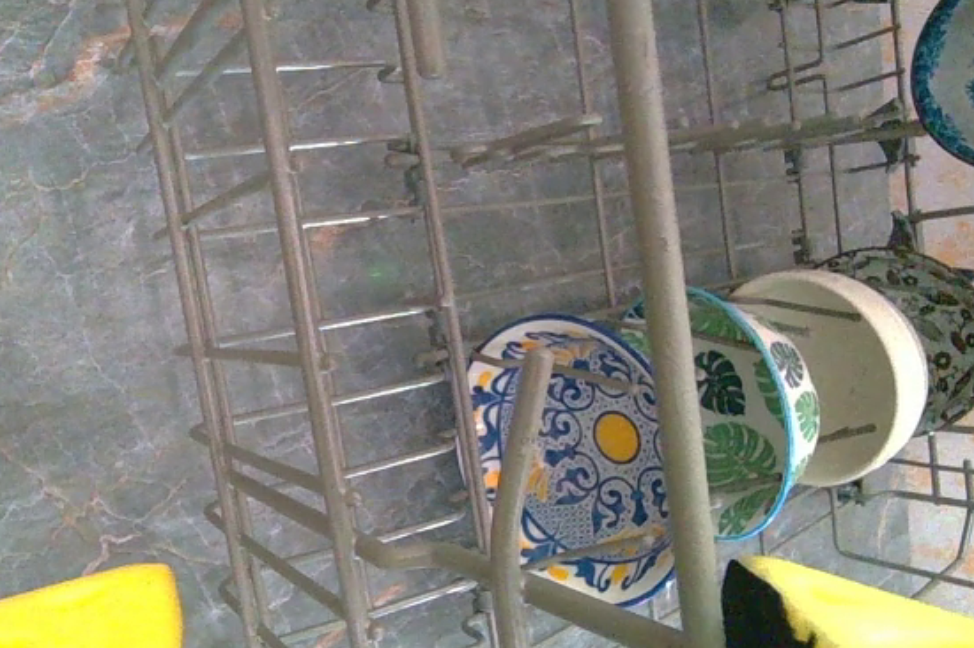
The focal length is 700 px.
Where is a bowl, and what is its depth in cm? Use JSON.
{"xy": [863, 353], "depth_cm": 33.8}
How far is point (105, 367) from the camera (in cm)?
26.4
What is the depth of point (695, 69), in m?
0.465
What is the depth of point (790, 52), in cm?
51.0
